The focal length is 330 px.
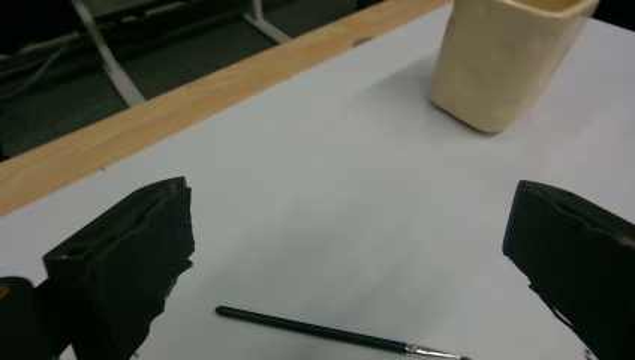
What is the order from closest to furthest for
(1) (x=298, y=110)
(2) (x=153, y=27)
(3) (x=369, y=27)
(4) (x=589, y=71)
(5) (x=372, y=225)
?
(5) (x=372, y=225) < (1) (x=298, y=110) < (4) (x=589, y=71) < (3) (x=369, y=27) < (2) (x=153, y=27)

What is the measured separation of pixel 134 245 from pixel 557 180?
1.011 ft

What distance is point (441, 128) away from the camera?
30.6cm

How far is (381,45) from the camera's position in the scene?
403 mm

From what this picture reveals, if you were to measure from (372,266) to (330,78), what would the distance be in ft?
0.72

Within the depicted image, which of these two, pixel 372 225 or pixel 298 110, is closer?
pixel 372 225

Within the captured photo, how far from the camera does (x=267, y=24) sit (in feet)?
5.46

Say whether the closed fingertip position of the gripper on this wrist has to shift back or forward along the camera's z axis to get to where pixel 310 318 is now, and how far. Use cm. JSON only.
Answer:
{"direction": "forward", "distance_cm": 8.4}

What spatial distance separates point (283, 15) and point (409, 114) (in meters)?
1.73

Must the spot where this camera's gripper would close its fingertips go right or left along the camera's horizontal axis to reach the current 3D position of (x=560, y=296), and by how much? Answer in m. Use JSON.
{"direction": "right", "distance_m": 0.046}

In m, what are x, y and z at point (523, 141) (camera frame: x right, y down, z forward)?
(0.188, -0.035, 0.295)

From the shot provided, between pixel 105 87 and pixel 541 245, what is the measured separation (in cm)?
172.4

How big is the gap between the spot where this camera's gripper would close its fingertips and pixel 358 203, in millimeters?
141

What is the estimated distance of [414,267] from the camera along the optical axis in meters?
0.22

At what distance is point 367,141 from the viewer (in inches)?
11.60

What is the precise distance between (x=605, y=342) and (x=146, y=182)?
0.28m

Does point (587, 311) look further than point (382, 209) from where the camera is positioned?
No

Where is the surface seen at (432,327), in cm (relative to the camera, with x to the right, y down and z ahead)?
(6.9, 8.8, 19.4)

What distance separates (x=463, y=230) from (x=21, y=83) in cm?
192.2

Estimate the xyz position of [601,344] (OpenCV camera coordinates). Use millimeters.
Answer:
(57, 33, 65)

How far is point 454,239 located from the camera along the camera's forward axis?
23.2 centimetres

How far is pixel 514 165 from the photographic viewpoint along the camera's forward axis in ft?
0.90

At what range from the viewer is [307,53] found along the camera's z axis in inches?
16.98

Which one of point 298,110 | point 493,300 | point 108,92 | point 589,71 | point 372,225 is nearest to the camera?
point 493,300

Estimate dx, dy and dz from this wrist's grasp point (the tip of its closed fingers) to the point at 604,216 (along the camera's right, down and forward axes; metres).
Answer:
(0.051, 0.000, -0.045)

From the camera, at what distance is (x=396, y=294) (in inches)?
8.14
